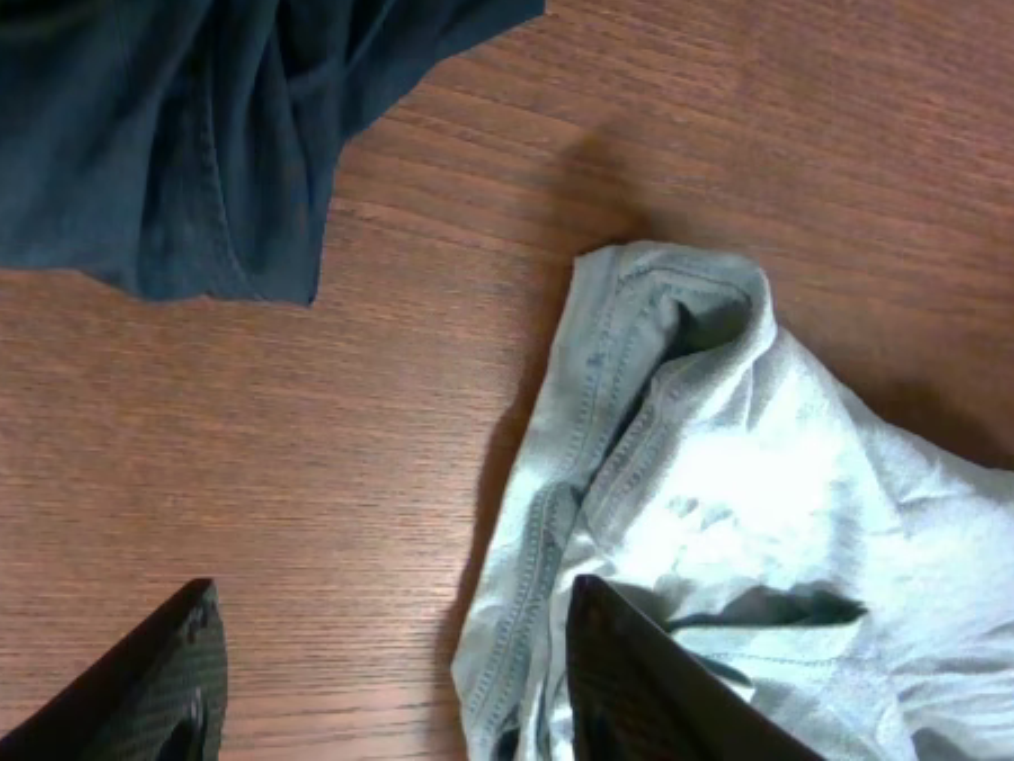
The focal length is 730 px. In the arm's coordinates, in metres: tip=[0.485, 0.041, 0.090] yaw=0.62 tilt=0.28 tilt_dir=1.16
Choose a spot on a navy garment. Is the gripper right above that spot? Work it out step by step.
Navy garment: pixel (16, 86)
Spot straight below the gripper: (304, 375)
Error right in the image ≈ -0.048 m
Error up in the image ≈ 0.066 m
Image right, in the arm's axes = (cos(yaw), sin(yaw)) = (cos(0.62), sin(0.62)) = (0.814, 0.581)
Image up, in the arm's axes = (-sin(yaw), cos(yaw)) = (-0.581, 0.814)
Move = error right * image right + error up * image up = -0.048 * (0.814, 0.581) + 0.066 * (-0.581, 0.814) = (-0.077, 0.026) m
New position = tip + move = (0.485, 0.041) + (-0.077, 0.026) = (0.408, 0.067) m
Distance to move = sqrt((-0.077)^2 + 0.026^2) = 0.081 m
Lined up (within 0.02 m)? 0.081 >= 0.02, so no
